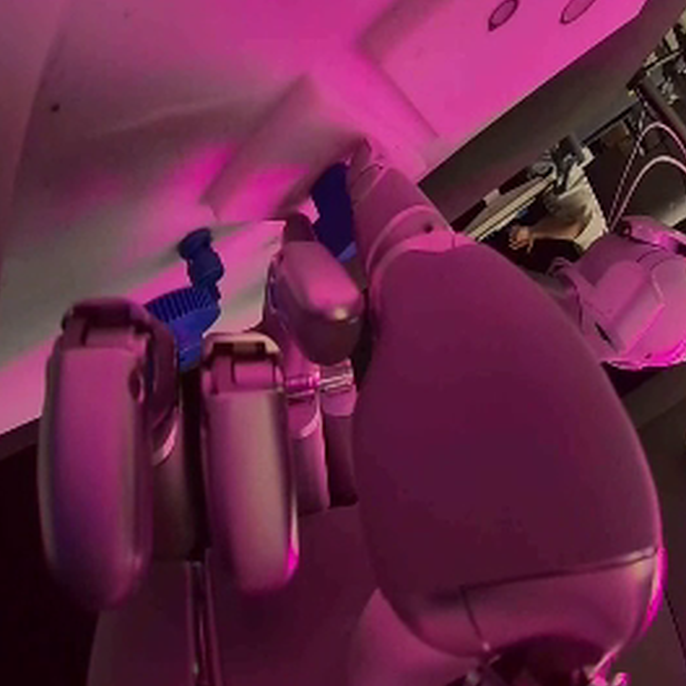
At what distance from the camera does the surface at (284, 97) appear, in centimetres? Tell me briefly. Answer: From the viewpoint of this photo, the surface at (284, 97) is 8.6 cm away.
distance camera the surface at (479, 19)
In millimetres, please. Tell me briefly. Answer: The estimated depth of the surface at (479, 19) from the camera is 81 mm.
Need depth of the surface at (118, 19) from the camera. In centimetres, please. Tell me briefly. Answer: In this image, the depth of the surface at (118, 19) is roughly 4.3 cm.
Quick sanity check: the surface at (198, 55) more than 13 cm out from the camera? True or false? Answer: False.
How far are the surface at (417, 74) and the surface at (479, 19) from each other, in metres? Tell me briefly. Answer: The distance of the surface at (417, 74) from the surface at (479, 19) is about 0.024 m.
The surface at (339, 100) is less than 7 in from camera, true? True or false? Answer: True.
